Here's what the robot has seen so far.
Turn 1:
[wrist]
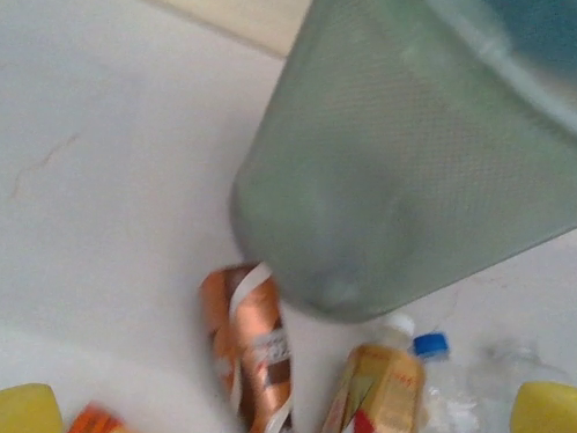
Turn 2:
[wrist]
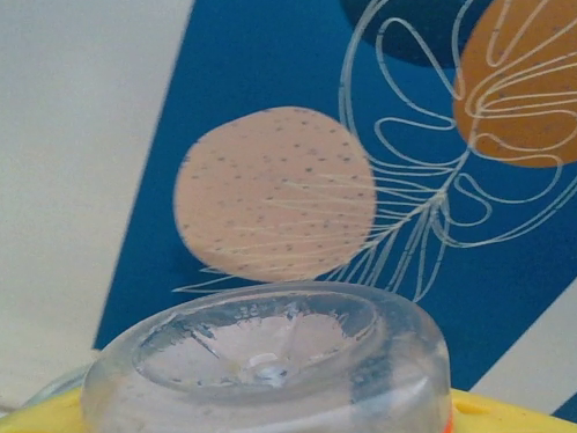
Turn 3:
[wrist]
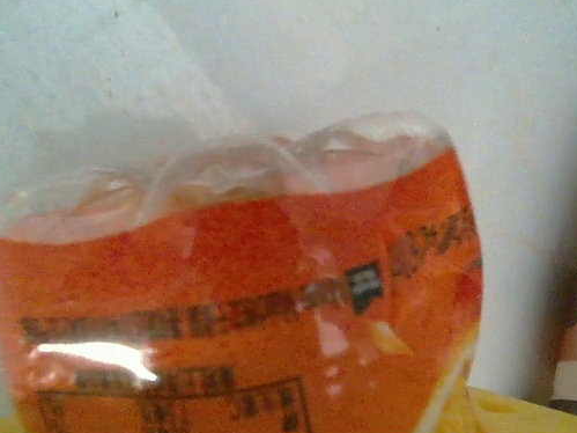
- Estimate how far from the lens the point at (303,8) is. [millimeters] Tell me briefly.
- Approximately 100 millimetres.
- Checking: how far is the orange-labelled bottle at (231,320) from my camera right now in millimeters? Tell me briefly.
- Somewhere near 51 millimetres.
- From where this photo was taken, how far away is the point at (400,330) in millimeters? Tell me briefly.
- Looks like 56 millimetres.
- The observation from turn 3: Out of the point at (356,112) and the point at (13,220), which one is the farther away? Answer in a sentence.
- It would be the point at (356,112).
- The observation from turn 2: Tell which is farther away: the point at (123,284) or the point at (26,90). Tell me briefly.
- The point at (123,284), by depth.
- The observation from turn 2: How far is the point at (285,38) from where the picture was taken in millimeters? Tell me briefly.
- Approximately 323 millimetres.
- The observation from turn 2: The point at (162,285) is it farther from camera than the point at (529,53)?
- Yep
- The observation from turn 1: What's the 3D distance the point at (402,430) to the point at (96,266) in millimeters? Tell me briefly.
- Straight line: 263 millimetres.
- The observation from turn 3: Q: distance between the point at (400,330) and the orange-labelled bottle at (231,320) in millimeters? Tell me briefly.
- Estimated: 21 millimetres.
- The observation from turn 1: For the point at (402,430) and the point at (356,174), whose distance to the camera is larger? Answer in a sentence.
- I'd go with the point at (402,430).
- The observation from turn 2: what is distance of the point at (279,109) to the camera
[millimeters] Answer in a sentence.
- The point at (279,109) sits about 348 millimetres away.
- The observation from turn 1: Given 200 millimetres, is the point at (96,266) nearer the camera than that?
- Nope
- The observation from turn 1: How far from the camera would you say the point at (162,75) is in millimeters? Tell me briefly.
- About 488 millimetres.
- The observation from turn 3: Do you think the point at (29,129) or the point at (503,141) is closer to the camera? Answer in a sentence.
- That would be the point at (29,129).
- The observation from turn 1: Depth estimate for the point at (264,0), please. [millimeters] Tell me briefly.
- Close to 531 millimetres.
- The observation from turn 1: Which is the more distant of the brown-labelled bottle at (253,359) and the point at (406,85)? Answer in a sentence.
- I'd go with the brown-labelled bottle at (253,359).
